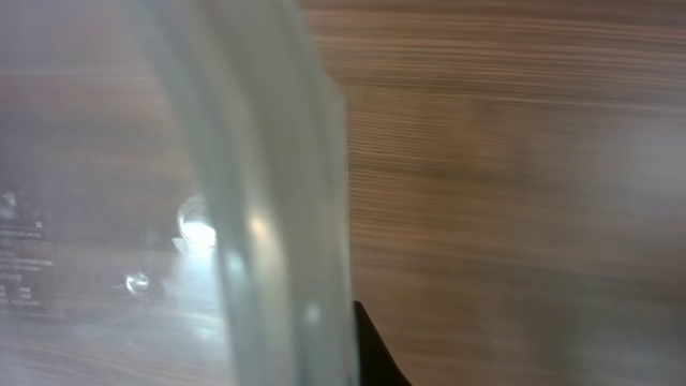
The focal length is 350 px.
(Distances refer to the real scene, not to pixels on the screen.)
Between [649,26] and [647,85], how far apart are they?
0.033 meters

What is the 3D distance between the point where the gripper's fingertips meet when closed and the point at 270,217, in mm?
148

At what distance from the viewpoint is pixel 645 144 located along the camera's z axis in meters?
0.214

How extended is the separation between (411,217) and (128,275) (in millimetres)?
213

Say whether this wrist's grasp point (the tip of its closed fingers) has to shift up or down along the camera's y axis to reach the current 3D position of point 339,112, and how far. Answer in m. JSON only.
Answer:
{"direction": "up", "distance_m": 0.086}

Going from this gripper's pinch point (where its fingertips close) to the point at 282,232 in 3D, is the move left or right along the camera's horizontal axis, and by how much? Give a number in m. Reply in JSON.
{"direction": "left", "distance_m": 0.041}

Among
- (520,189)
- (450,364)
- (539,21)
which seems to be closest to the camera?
(539,21)

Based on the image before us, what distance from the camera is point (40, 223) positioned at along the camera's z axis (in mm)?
253

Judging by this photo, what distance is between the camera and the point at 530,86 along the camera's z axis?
0.210m

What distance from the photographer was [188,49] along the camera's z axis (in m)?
0.217

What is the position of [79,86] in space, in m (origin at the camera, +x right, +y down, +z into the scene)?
(-0.175, -0.071, 0.227)

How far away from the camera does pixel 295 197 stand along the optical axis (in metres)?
0.233

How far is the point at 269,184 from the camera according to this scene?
9.03 inches

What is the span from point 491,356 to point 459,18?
233mm

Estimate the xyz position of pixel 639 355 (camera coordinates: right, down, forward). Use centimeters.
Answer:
(21.2, 11.6, 24.8)

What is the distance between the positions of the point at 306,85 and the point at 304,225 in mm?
92

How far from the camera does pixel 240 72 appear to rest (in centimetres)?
21.7

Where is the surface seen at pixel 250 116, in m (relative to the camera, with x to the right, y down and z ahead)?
(-0.060, -0.049, 0.222)

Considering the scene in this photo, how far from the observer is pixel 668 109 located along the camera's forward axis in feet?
0.683

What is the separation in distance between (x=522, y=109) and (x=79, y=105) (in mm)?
287

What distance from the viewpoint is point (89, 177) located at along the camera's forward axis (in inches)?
9.52

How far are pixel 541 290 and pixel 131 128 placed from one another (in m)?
0.302

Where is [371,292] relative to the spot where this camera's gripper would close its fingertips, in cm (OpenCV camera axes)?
(2.0, 3.7, 15.4)

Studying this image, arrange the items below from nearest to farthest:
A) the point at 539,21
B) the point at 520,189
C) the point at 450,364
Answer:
the point at 539,21 → the point at 520,189 → the point at 450,364

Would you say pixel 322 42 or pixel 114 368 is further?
pixel 114 368

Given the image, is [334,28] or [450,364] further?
[450,364]
